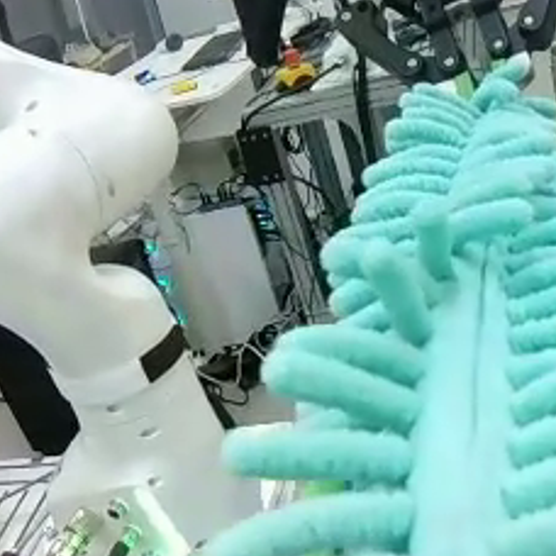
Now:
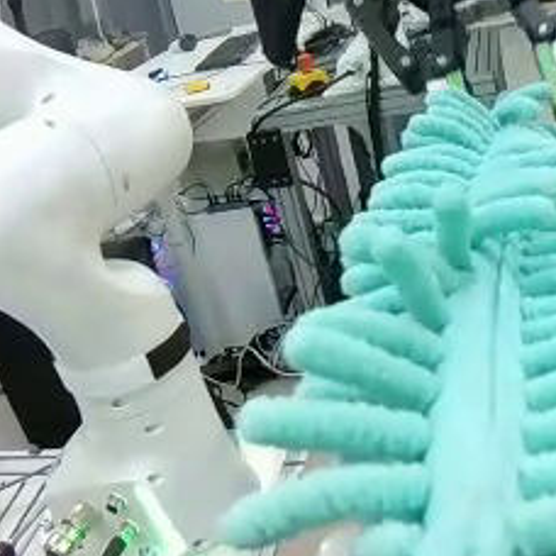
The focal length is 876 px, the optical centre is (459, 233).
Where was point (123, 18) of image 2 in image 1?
[108, 20]
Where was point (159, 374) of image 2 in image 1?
[154, 377]
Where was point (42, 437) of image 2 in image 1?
[44, 444]
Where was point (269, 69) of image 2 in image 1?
[255, 67]
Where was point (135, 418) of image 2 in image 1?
[131, 422]
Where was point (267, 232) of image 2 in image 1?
[261, 229]
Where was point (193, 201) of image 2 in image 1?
[186, 201]
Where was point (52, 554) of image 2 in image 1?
out of view
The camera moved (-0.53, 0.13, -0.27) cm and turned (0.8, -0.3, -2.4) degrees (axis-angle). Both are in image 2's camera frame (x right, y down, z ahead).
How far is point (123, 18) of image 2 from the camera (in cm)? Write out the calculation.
Match in image 1: (108, 20)
Lens distortion: too large to triangulate
Depth ~ 540.1 cm
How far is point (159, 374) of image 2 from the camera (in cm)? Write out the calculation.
Match in image 1: (154, 377)
Lens distortion: too large to triangulate
Depth ~ 67.3 cm
